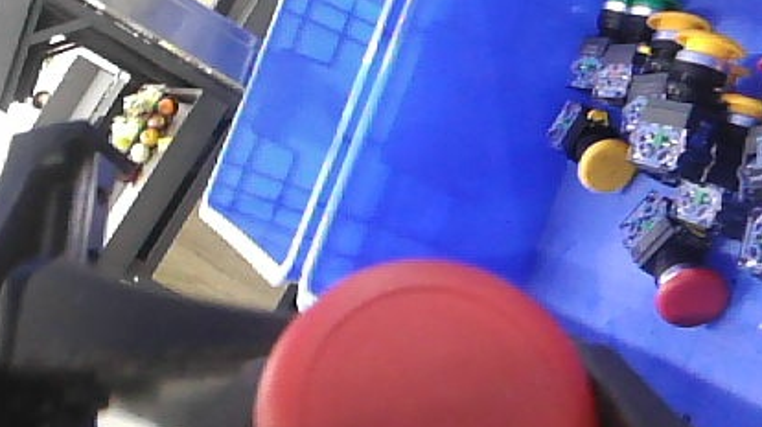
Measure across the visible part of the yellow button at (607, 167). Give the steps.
Real span: about 3.3 cm
Opposite edges: (607, 140), (607, 190)
Span in pixels = 190 - 140 = 50 px
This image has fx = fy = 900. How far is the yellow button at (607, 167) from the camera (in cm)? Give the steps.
Depth = focal length * real span / span in pixels = 900 * 3.3 / 50 = 59.4 cm
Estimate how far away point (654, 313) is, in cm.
52.8
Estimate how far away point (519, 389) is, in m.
0.09
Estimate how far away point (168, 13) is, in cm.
105.4
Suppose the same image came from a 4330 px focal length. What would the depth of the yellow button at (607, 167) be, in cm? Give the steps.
Depth = focal length * real span / span in pixels = 4330 * 3.3 / 50 = 285.8 cm
